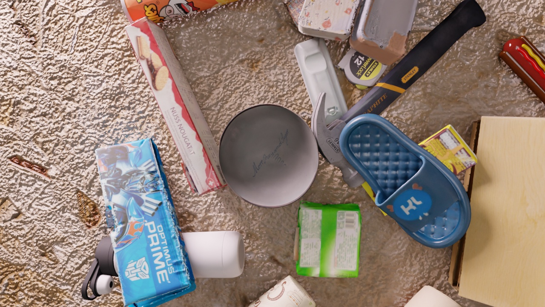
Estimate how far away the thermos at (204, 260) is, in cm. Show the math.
Opposite edges: (85, 276), (244, 250)
True span parallel to the image plane ≈ 24.3 cm
Span in pixels = √((244 - 85)² + (276 - 250)²) = 161 px
Focal length ≈ 390 px
Distance = focal length × true span / span in pixels = 390 × 24.3 / 161 = 58.9 cm
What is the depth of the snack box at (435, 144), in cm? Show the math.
Opposite edges: (372, 201), (465, 142)
True span parallel to the image plane ≈ 15.5 cm
Span in pixels = √((465 - 372)² + (201 - 142)²) = 110 px
Distance = focal length × true span / span in pixels = 390 × 15.5 / 110 = 55.0 cm
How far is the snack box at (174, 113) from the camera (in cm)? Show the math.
Opposite edges: (142, 18), (213, 191)
True span parallel to the image plane ≈ 28.4 cm
Span in pixels = √((213 - 142)² + (191 - 18)²) = 187 px
Distance = focal length × true span / span in pixels = 390 × 28.4 / 187 = 59.2 cm
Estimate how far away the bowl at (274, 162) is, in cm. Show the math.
Opposite edges: (268, 104), (268, 207)
True span parallel to the image plane ≈ 15.6 cm
Span in pixels = 207 - 104 = 103 px
Distance = focal length × true span / span in pixels = 390 × 15.6 / 103 = 59.1 cm
